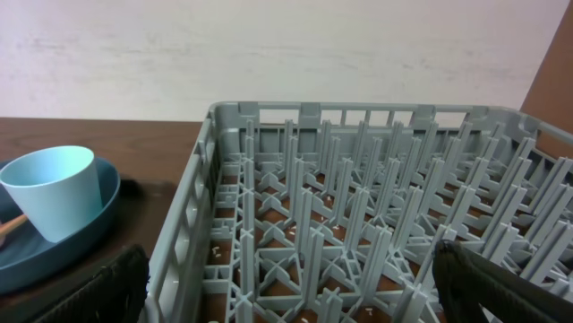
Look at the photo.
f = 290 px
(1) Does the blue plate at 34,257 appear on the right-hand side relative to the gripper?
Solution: Nope
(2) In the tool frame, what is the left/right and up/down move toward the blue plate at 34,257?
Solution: Left 20.5 centimeters; down 9.9 centimeters
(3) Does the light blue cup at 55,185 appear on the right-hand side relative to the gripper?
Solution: Nope
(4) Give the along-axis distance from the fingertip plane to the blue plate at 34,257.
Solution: 10.9 centimeters
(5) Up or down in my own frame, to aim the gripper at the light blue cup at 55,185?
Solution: Down
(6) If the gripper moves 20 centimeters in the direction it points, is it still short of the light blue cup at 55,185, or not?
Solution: Nope
